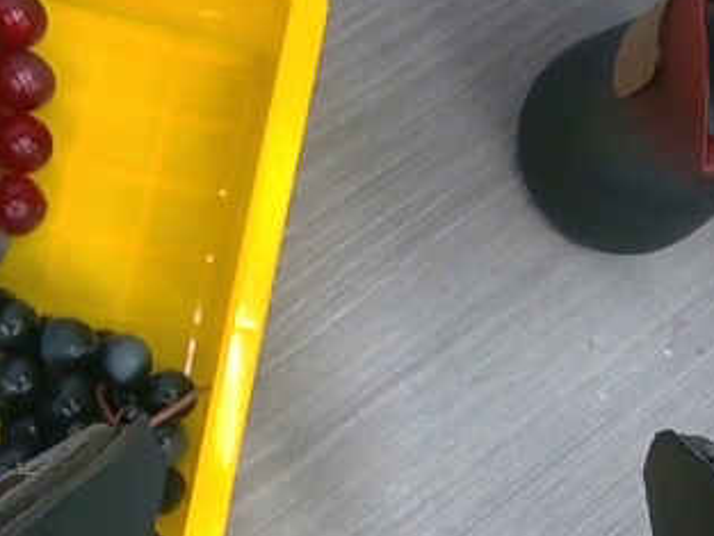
camera range to the yellow tray seen at (156, 222): 34 centimetres
camera range to the spot at pixel (667, 475): 13 centimetres
camera range to the spot at pixel (174, 46): 35 centimetres
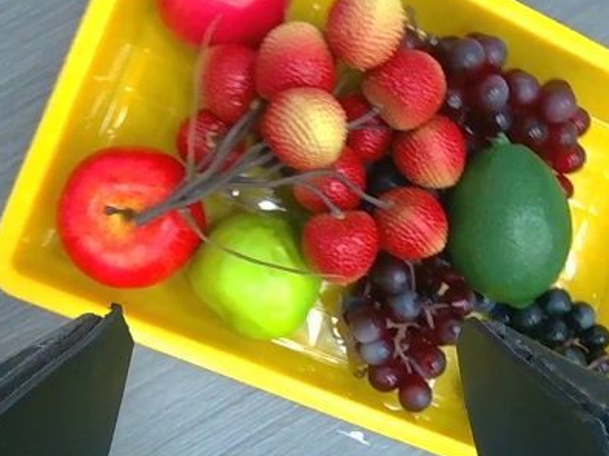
camera range to the green avocado seen at (508, 221): 30 centimetres
camera range to the spot at pixel (198, 344): 31 centimetres
camera range to the spot at pixel (344, 238): 29 centimetres
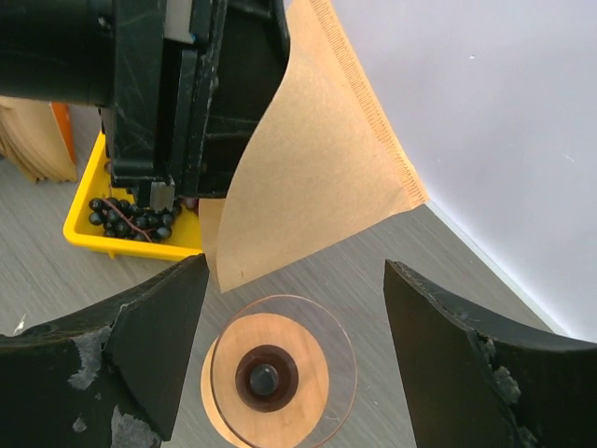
camera range to the spot at pixel (459, 341): 8 centimetres
camera range to the filter seen at (309, 168): 13 centimetres
camera range to the spot at pixel (336, 149): 13 centimetres
